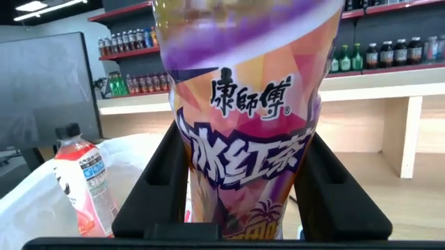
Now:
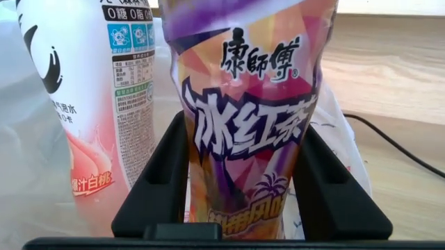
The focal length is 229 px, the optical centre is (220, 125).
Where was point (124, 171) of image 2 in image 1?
[99, 220]
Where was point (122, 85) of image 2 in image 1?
[91, 187]
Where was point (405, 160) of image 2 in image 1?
hidden
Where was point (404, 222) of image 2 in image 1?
hidden
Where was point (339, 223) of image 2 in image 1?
on the gripper
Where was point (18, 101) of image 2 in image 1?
[56, 197]
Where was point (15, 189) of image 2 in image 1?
[58, 236]
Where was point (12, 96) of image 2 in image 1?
[54, 196]
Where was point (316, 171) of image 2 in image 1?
on the gripper
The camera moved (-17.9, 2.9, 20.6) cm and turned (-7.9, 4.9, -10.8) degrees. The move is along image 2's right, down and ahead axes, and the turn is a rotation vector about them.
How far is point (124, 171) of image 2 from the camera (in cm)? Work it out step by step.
Match in image 1: (99, 220)
Lens distortion: small
Without the rotation = (99, 220) rotated by (7.9, -4.9, 10.8) degrees = (65, 163)
Parallax in x = 65 - 124 = -59 px
Pixels from centre = 65 - 220 = -155 px
Depth = (focal length × move right - pixels from centre × move ahead) / parallax = (229 × (-17.9) - (-155) × 20.6) / (-59) = (-4099.1 - (-3193)) / (-59) = -906.1 / (-59) = 15.4 cm
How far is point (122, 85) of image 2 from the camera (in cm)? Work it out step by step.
Match in image 1: (91, 187)
Lens distortion: small
Without the rotation = (91, 187) rotated by (7.9, -4.9, 10.8) degrees = (60, 129)
Parallax in x = 60 - 122 = -62 px
Pixels from centre = 60 - 220 = -160 px
Depth = (focal length × move right - pixels from centre × move ahead) / parallax = (229 × (-17.9) - (-160) × 20.6) / (-62) = (-4099.1 - (-3296)) / (-62) = -803.1 / (-62) = 13.0 cm
